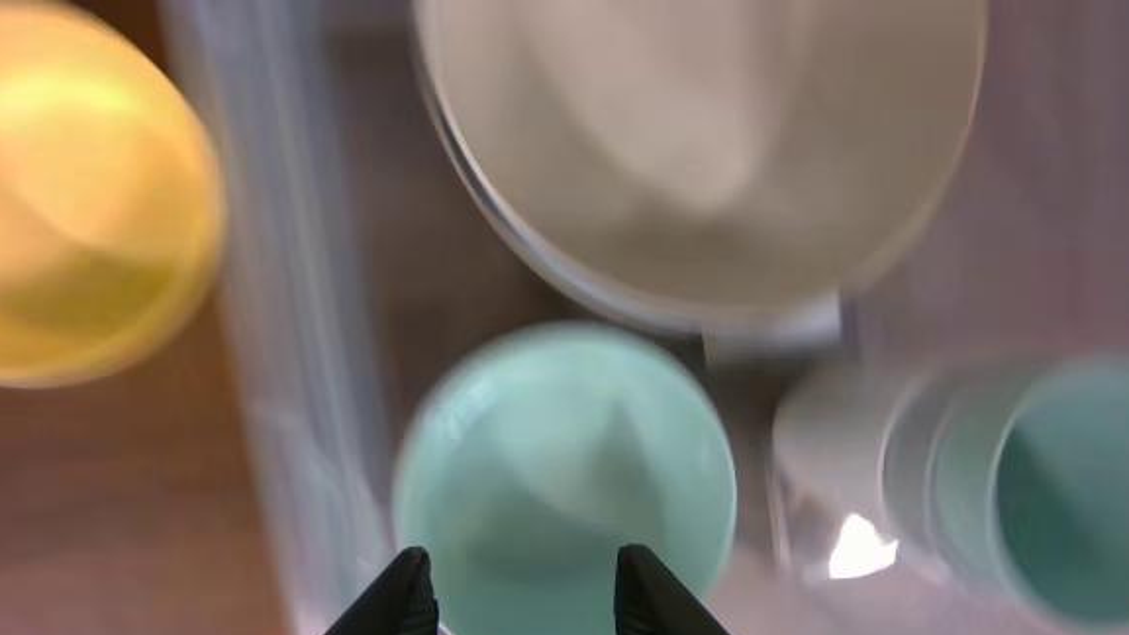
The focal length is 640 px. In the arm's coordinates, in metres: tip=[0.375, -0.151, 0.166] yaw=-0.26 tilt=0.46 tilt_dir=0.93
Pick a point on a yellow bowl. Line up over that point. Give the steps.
Yellow bowl: pixel (65, 196)
Where the gripper would land: (452, 424)
Offset right in the picture ~ -0.142 m
Offset up in the picture ~ 0.086 m
Picture right, in the arm's axes = (cos(yaw), sin(yaw)) = (cos(-0.26), sin(-0.26)) = (0.966, -0.257)
Picture up, in the arm's axes = (-sin(yaw), cos(yaw)) = (0.257, 0.966)
Move = offset right * picture right + offset up * picture up = -0.142 * (0.966, -0.257) + 0.086 * (0.257, 0.966) = (-0.115, 0.120) m
Target = tip + move = (0.375, -0.151) + (-0.115, 0.120) = (0.260, -0.031) m
Length of the move = sqrt((-0.115)**2 + 0.120**2) = 0.166 m
Already lined up (within 0.02 m)? 0.166 >= 0.02, so no
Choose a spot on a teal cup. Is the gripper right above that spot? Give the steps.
Teal cup: pixel (1045, 449)
Where the gripper would land: (452, 424)
Offset right in the picture ~ 0.168 m
Offset up in the picture ~ 0.004 m
Picture right, in the arm's axes = (cos(yaw), sin(yaw)) = (cos(-0.26), sin(-0.26)) = (0.966, -0.257)
Picture up, in the arm's axes = (-sin(yaw), cos(yaw)) = (0.257, 0.966)
Move = offset right * picture right + offset up * picture up = 0.168 * (0.966, -0.257) + 0.004 * (0.257, 0.966) = (0.163, -0.039) m
Target = tip + move = (0.375, -0.151) + (0.163, -0.039) = (0.538, -0.190) m
Length of the move = sqrt(0.163**2 + (-0.039)**2) = 0.168 m
Lined up (within 0.02 m)? 0.168 >= 0.02, so no
